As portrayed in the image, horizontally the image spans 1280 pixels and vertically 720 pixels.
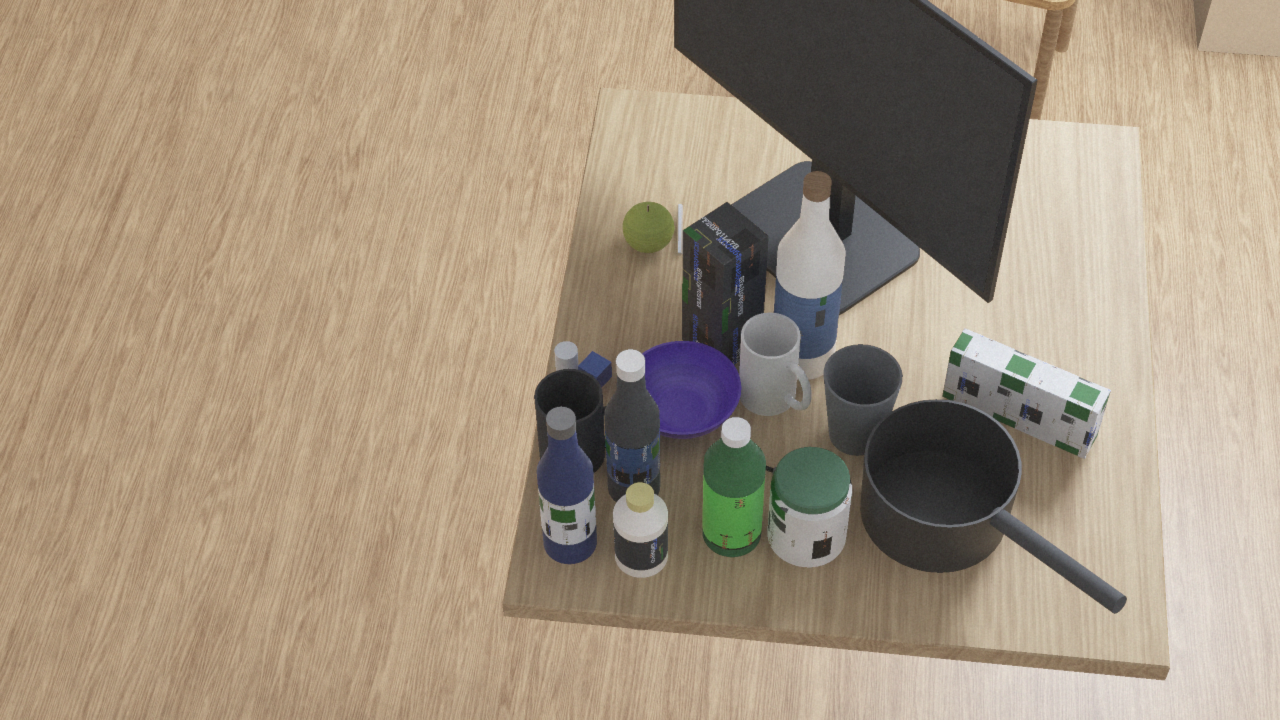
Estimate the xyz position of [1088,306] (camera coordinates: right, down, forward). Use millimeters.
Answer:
(547, -65, 2351)

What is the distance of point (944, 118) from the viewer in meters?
2.066

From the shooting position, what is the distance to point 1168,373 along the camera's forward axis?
134.00 inches

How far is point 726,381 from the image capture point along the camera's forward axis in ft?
7.397

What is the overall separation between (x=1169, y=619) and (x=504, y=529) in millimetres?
1092

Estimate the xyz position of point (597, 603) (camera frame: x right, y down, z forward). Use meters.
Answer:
(-0.046, 0.265, 2.101)

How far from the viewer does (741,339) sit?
2190 millimetres

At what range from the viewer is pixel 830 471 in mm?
2061

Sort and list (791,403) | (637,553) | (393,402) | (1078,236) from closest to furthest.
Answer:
(637,553) → (791,403) → (1078,236) → (393,402)

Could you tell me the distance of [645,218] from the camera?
237.2 cm

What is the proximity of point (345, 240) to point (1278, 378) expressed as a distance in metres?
1.712

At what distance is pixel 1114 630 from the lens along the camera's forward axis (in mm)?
2072

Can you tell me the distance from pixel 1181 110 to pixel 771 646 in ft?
4.838

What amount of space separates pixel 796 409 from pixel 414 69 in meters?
1.912

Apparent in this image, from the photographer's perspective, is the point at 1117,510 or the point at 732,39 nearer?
the point at 1117,510

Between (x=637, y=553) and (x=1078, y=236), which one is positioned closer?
(x=637, y=553)

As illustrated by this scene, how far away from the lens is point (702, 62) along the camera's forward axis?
2416mm
